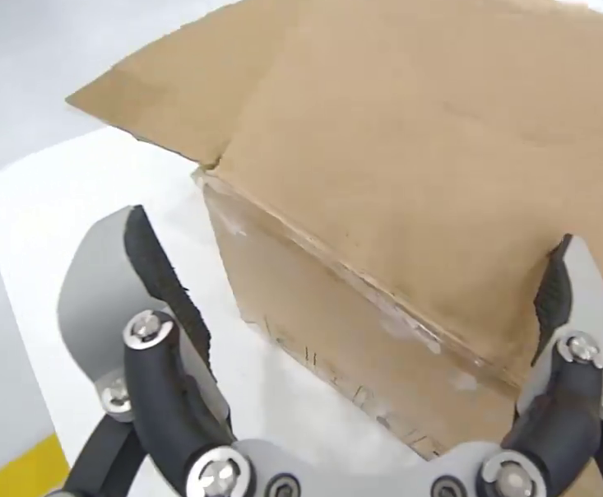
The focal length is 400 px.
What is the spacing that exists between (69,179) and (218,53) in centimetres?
22.7

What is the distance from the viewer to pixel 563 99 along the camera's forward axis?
14.6 centimetres

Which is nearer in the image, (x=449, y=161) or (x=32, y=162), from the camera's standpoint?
(x=449, y=161)

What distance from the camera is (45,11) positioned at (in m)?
1.709

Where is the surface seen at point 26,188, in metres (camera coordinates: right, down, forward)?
(-0.237, -0.053, 0.366)

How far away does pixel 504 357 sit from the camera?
0.402ft

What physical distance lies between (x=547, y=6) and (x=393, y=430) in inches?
9.98

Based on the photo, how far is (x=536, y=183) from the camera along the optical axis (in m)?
0.136

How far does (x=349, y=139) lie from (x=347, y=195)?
0.080 feet

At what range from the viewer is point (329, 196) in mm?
152

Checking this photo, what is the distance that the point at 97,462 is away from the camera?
8.5cm

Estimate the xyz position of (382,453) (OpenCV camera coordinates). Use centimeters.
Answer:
(5.1, 13.0, 25.1)

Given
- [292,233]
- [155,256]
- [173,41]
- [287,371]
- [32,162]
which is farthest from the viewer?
[32,162]

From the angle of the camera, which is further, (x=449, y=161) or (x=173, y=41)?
(x=173, y=41)

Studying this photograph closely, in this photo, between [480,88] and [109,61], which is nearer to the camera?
[480,88]

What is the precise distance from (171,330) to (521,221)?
0.118 metres

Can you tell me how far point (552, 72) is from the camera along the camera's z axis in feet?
0.493

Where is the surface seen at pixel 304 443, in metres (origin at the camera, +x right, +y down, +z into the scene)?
(0.002, 0.122, 0.257)

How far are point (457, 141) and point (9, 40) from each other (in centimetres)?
204.0

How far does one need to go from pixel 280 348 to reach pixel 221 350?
0.040m

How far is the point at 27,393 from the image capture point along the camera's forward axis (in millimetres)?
925

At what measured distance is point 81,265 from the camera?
9.7 cm

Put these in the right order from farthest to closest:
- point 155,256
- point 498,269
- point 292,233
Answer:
point 292,233
point 498,269
point 155,256
